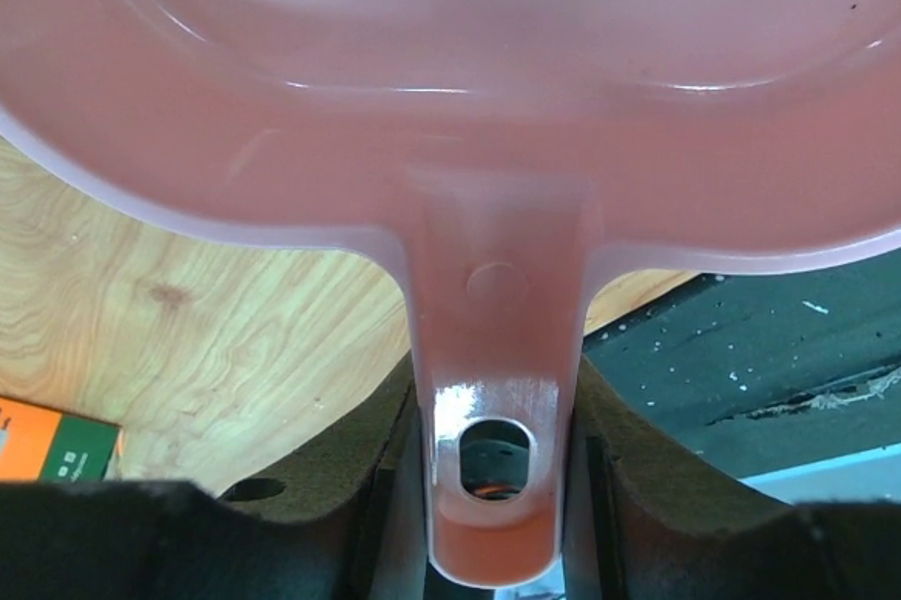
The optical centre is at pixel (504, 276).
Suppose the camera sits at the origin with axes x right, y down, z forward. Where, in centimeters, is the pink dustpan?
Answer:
[0.5, -3.2, 11.8]
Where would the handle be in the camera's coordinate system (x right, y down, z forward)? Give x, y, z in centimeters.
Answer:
[0.0, -0.6, 10.0]
